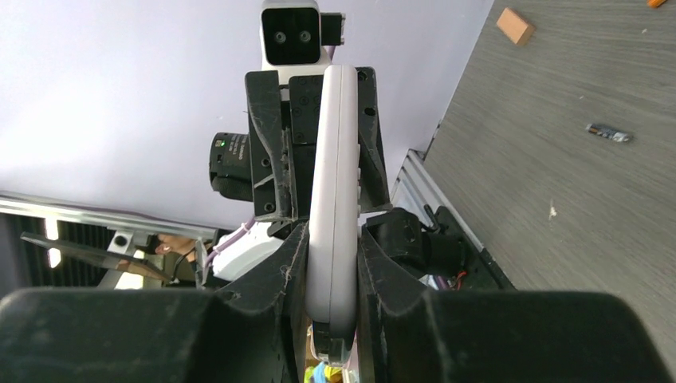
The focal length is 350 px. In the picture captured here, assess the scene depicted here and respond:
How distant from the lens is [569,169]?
0.368 metres

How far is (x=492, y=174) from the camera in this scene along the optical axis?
48.9 centimetres

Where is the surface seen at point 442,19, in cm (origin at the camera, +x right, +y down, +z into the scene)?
(18.3, -31.1, 61.6)

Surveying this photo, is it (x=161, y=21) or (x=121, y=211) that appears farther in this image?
(x=121, y=211)

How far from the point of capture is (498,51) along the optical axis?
20.62 inches

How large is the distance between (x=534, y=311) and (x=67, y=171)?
883mm

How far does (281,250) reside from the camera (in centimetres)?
10.9

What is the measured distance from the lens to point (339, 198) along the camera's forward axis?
11.8 cm

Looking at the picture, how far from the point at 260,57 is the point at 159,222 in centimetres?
43.0

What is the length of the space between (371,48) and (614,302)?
0.658 meters

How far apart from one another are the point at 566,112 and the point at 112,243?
0.847 meters

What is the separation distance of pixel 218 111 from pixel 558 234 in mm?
591

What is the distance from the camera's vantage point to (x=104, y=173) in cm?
71.0

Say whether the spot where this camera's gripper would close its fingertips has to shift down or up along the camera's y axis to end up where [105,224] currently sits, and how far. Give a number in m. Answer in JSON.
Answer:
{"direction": "down", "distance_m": 0.052}

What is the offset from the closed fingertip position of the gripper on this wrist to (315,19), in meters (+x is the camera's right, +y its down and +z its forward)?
(-0.014, -0.137, 0.089)

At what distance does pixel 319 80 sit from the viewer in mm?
232

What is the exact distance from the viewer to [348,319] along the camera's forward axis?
10.0 cm

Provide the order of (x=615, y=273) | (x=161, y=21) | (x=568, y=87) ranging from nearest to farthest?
(x=615, y=273) → (x=568, y=87) → (x=161, y=21)

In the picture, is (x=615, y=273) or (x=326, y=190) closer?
(x=326, y=190)

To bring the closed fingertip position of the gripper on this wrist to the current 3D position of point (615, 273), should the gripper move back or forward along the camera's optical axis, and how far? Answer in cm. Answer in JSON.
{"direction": "forward", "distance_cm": 15.5}

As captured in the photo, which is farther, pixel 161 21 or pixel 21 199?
pixel 21 199

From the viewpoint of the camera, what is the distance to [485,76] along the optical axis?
545 millimetres

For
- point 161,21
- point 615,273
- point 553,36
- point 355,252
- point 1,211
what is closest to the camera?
point 355,252

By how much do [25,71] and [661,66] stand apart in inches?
34.88

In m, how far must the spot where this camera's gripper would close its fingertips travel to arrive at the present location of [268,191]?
0.080

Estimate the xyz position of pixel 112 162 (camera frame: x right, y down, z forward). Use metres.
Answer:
(-0.465, -0.062, 0.699)

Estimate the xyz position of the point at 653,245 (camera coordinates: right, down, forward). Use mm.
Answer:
(257, 43, 280)
